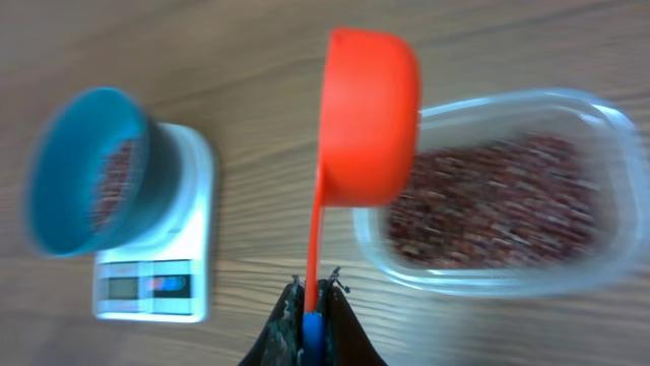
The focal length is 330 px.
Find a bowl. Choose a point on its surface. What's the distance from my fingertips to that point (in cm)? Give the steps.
Where the fingertips would meet: pixel (321, 302), depth ~ 9.5 cm
Bowl: pixel (103, 118), depth ~ 36.5 cm
Forward = object depth - fingertip depth = 36.5 - 9.5 = 27.0 cm
Right of the fingertips ~ -24.4 cm
Down from the fingertips ~ -10.5 cm
Total distance = sqrt(forward**2 + right**2 + down**2) = sqrt(27.0**2 + (-24.4)**2 + (-10.5)**2) = 37.9 cm
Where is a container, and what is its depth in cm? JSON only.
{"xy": [565, 112], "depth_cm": 19.8}
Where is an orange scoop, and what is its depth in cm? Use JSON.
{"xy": [371, 82], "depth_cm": 9.9}
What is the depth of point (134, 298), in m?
0.359
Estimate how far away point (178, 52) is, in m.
0.465
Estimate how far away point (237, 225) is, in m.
0.351
